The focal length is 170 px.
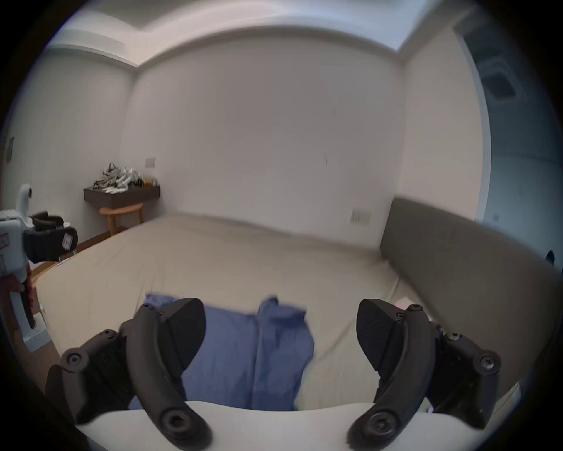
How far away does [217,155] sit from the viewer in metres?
1.30

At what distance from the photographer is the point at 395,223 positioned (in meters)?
1.12

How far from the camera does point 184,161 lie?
1.35 metres

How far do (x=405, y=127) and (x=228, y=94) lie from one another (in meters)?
1.60

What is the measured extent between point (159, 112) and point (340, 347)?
2368 mm

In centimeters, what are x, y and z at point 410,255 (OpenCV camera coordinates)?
(84.0, 19.7, 86.6)

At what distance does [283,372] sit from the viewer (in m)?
0.34

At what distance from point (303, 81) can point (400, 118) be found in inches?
35.41

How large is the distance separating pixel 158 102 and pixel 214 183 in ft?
4.19

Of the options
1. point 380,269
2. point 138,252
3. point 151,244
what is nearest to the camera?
point 138,252

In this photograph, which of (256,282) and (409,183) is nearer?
(256,282)

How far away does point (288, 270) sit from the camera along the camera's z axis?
0.88m

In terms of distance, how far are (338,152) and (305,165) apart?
0.974 feet

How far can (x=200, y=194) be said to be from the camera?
142.5cm

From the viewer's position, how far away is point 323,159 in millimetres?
1226

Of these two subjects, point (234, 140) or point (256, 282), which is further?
point (234, 140)

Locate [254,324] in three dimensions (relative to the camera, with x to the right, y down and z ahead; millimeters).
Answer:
(-93, 341, 503)

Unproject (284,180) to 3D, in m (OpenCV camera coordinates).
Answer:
(0.021, -0.368, 1.309)

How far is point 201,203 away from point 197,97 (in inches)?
41.82

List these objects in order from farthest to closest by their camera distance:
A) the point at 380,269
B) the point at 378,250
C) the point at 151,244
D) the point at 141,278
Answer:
the point at 378,250 > the point at 380,269 > the point at 151,244 > the point at 141,278

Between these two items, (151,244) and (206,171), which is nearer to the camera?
(151,244)

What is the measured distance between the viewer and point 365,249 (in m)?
1.31

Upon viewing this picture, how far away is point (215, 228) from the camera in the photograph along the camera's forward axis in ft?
4.08
